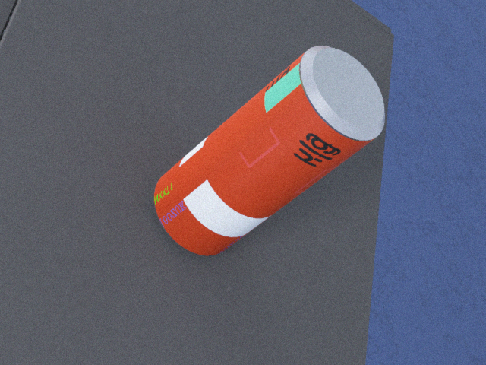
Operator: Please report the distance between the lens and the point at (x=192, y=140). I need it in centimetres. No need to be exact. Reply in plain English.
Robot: Seen from the camera, the point at (x=192, y=140) lies at a depth of 67 centimetres.
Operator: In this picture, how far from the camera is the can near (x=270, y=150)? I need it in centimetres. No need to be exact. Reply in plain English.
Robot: Judging by eye, the can near (x=270, y=150) is 55 centimetres from the camera.
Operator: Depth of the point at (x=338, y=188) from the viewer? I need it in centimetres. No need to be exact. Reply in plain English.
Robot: The point at (x=338, y=188) is at a depth of 73 centimetres.
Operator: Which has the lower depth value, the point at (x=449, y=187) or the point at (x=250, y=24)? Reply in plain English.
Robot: Comparing how far the point at (x=449, y=187) and the point at (x=250, y=24) are from the camera, the nearer is the point at (x=250, y=24).
